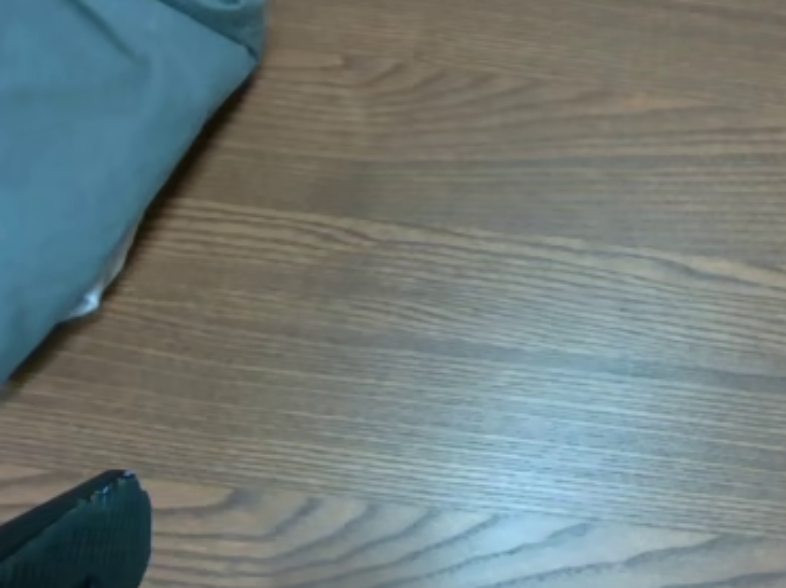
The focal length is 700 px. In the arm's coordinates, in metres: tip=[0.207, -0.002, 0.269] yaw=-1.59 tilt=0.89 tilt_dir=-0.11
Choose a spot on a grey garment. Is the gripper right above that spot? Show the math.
Grey garment: pixel (31, 5)
Going straight down, the gripper lands at: (418, 565)
Offset right in the picture ≈ -0.218 m
Offset up in the picture ≈ 0.268 m
Picture right, in the arm's axes = (cos(yaw), sin(yaw)) = (cos(-1.59), sin(-1.59)) = (-0.019, -1.000)
Picture up, in the arm's axes = (-sin(yaw), cos(yaw)) = (1.000, -0.019)
Move = offset right * picture right + offset up * picture up = -0.218 * (-0.019, -1.000) + 0.268 * (1.000, -0.019) = (0.272, 0.213) m
Target = tip + move = (0.207, -0.002) + (0.272, 0.213) = (0.479, 0.211) m
Distance to move = sqrt(0.272^2 + 0.213^2) = 0.345 m
Lined up (within 0.02 m)? 0.345 >= 0.02, so no
